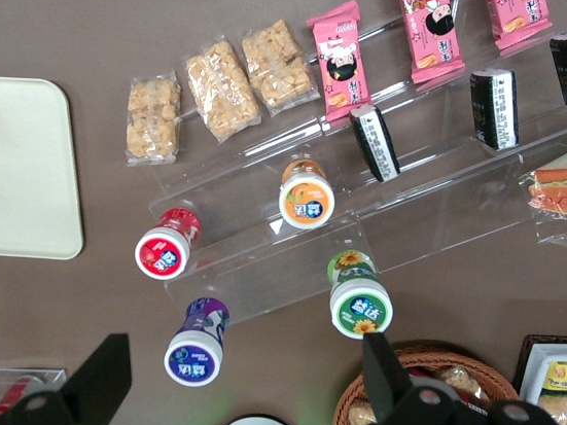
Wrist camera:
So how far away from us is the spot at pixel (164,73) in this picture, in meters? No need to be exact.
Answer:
0.52 m
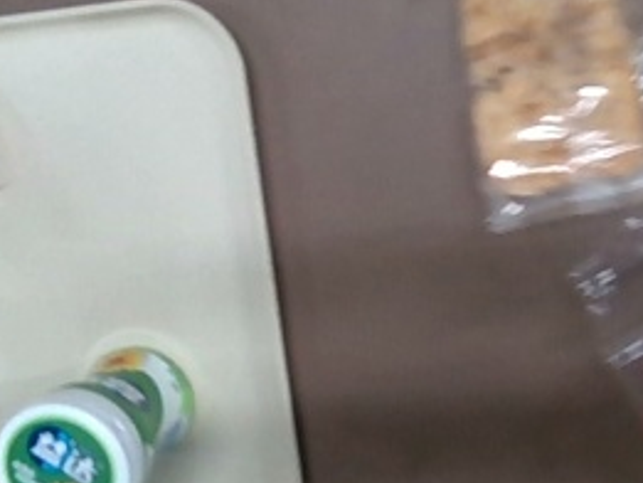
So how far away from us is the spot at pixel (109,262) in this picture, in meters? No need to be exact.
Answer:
0.44 m
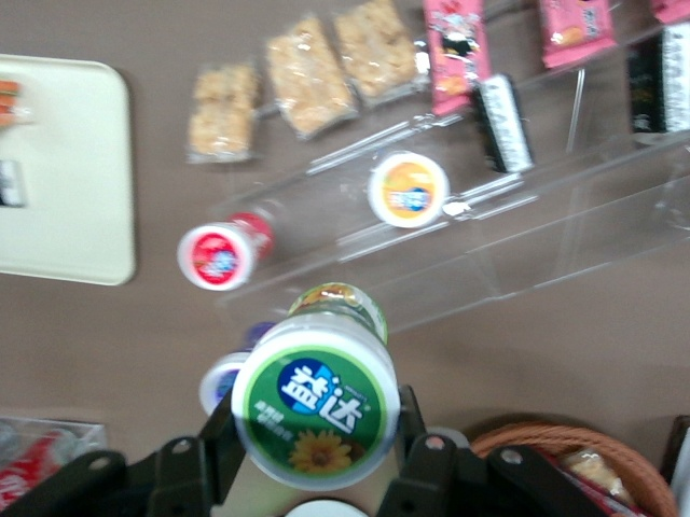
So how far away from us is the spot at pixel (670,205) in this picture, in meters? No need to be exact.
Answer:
0.45 m
